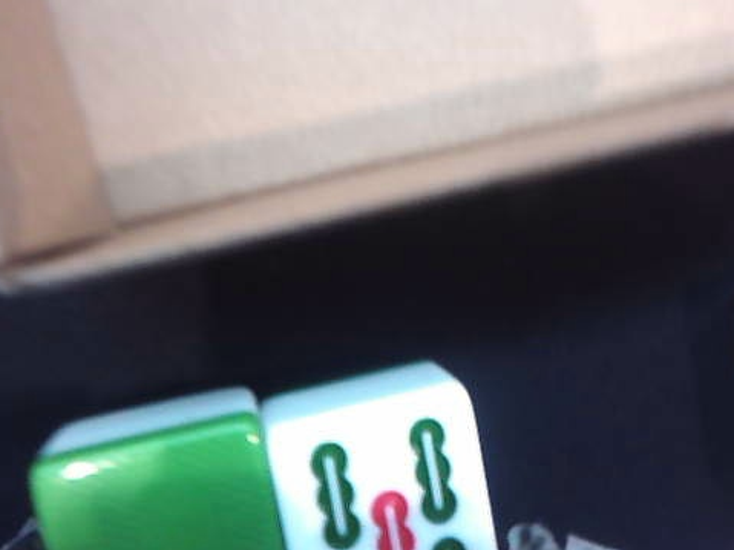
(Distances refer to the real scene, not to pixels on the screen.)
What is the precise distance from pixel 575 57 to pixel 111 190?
87mm

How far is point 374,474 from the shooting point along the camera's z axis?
0.107 m

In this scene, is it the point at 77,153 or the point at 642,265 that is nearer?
the point at 77,153

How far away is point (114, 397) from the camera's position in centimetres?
12.0

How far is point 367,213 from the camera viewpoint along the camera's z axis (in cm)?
12.6

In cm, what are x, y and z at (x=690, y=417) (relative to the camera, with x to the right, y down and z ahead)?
(6.5, 2.9, 14.4)

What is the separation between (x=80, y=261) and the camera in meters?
0.071

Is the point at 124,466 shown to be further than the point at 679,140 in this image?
No

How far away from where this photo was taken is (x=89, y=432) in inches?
4.25

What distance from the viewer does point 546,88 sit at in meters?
0.131

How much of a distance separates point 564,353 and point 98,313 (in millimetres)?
87

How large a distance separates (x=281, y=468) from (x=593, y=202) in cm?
7.7

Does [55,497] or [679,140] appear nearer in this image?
[55,497]

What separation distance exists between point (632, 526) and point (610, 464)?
0.047 ft

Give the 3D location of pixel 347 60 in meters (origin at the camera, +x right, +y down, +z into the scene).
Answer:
(-0.004, -0.038, 0.123)

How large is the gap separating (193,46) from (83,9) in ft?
0.059

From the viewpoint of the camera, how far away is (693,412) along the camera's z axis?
0.472 feet

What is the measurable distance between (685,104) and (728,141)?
12 mm

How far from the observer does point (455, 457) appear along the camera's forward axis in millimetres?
109

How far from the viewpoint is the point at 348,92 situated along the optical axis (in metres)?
0.123

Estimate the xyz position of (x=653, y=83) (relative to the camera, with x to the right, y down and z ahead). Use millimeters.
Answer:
(54, -36, 135)
